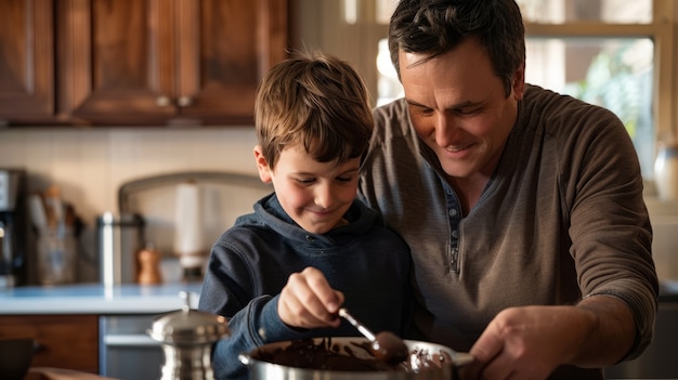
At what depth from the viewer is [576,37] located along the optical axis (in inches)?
147

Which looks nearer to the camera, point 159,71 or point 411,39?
point 411,39

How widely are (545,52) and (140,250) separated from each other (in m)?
1.77

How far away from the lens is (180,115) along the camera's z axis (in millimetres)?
3297

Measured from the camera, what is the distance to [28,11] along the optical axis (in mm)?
3271

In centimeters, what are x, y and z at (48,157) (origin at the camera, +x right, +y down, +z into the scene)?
(-113, -13, 365)

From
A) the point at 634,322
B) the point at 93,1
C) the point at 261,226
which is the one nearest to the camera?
the point at 634,322

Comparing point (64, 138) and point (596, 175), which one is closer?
point (596, 175)

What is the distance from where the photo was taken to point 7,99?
3.27m

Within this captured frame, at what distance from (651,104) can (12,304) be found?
2.52 meters

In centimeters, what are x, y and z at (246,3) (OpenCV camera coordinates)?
(-32, -65, 327)

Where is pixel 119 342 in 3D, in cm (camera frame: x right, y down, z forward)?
(-69, 48, 296)

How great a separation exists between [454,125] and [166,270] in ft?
7.21

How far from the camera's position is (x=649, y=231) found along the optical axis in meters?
1.58

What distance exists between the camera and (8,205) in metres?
3.33

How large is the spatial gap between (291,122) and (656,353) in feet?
6.46

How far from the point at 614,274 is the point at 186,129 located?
2.46 meters

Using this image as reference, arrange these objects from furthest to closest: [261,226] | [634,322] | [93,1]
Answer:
[93,1], [261,226], [634,322]

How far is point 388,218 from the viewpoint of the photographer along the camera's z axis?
1754mm

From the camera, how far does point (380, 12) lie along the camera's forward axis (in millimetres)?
3689

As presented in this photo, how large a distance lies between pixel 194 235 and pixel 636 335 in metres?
2.34

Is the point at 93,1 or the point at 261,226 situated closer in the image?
the point at 261,226

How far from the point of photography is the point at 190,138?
3660 millimetres
